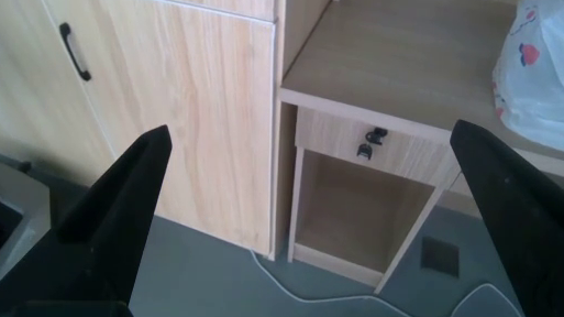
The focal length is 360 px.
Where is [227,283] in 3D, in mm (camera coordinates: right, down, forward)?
(-159, 363, 1054)

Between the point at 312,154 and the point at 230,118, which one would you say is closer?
the point at 230,118

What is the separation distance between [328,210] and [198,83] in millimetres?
607

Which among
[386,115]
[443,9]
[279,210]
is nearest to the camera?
[386,115]

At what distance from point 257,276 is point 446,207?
2.246ft

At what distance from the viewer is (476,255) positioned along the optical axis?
1149mm

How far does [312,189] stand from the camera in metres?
1.053

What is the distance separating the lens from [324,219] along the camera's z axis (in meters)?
1.075

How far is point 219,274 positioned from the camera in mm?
1068

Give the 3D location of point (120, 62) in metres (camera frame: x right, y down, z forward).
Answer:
(-0.303, -0.181, 0.668)

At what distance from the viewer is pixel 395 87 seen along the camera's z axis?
23.83 inches

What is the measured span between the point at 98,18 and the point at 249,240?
0.661 meters

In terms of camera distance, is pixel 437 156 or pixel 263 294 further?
pixel 263 294

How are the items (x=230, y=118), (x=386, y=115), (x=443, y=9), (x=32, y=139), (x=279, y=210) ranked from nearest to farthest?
(x=386, y=115) < (x=230, y=118) < (x=443, y=9) < (x=279, y=210) < (x=32, y=139)

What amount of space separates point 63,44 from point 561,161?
34.32 inches

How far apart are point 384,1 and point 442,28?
13.7cm

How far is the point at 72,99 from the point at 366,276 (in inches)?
34.93

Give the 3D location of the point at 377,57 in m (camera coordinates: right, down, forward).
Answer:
(0.174, -0.182, 0.652)

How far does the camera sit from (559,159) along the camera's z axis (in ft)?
1.715

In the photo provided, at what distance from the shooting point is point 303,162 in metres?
0.761

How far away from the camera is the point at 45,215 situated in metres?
0.899

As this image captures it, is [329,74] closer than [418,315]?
Yes

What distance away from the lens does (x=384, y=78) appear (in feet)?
2.029
